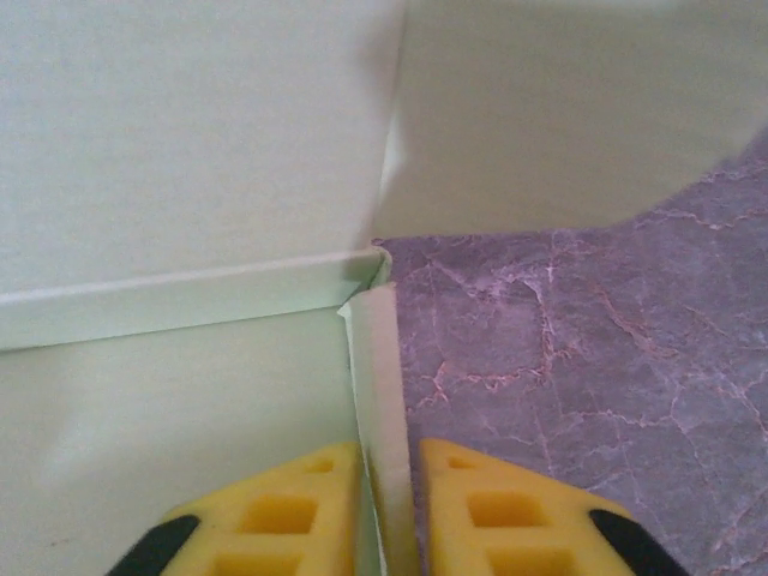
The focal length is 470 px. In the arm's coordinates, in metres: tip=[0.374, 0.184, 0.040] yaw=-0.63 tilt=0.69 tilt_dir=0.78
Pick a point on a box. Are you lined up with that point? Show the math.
Box: pixel (137, 359)
Spot straight below the gripper: (390, 460)
Error right in the image ≈ -0.056 m
Error up in the image ≈ 0.020 m
Image right, in the arm's axes = (cos(yaw), sin(yaw)) = (cos(-0.63), sin(-0.63)) = (0.808, -0.589)
Image up, in the arm's axes = (-sin(yaw), cos(yaw)) = (0.589, 0.808)
Move = error right × image right + error up × image up = -0.056 × (0.808, -0.589) + 0.020 × (0.589, 0.808) = (-0.033, 0.049) m
Goal = tip + move = (0.374, 0.184) + (-0.033, 0.049) = (0.341, 0.233) m
Distance to move = √((-0.033)² + 0.049²) = 0.059 m
Lined up (within 0.02 m)? 0.059 ≥ 0.02, so no
